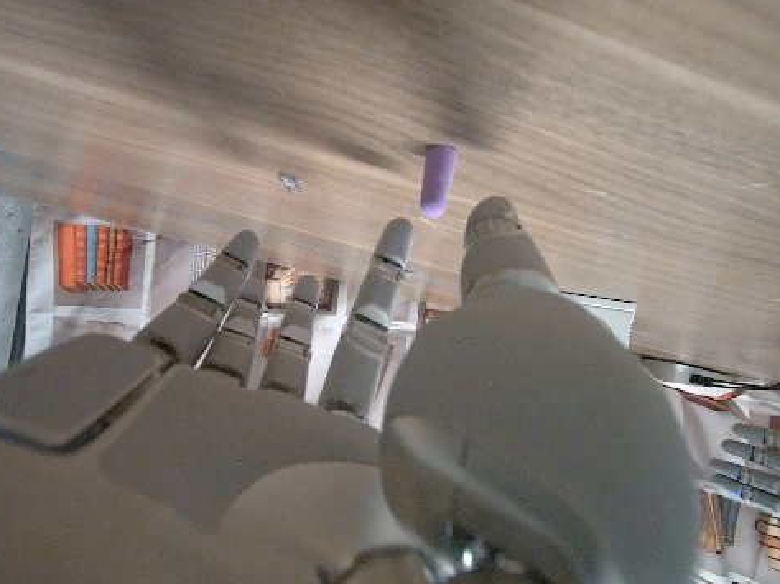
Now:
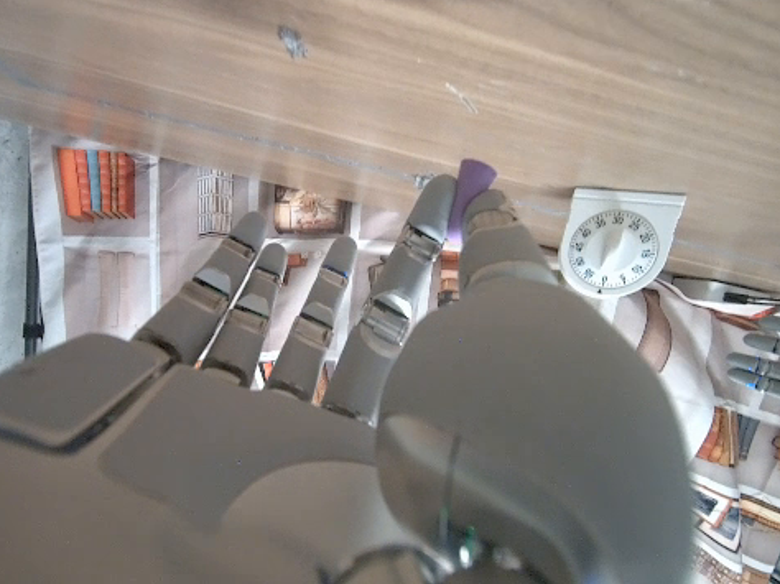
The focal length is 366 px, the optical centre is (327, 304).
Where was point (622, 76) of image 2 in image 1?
[564, 228]
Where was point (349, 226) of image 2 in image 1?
[336, 303]
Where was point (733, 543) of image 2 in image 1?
out of view
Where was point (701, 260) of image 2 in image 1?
[663, 347]
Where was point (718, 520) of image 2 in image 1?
out of view
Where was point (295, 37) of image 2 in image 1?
[293, 179]
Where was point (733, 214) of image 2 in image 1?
[680, 318]
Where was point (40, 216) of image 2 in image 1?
[33, 285]
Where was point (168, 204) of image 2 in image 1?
[162, 278]
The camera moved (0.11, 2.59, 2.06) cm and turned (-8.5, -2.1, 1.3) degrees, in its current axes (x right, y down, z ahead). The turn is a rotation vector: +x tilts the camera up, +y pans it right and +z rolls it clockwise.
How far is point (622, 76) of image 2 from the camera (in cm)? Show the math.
Same point in image 1: (564, 228)
Lens distortion: small, but non-square pixels can throw off triangulation
Estimated depth ~ 16.7 cm
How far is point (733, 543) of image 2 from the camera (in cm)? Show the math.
Same point in image 1: out of view, so can't triangulate
Estimated depth ~ 73.2 cm
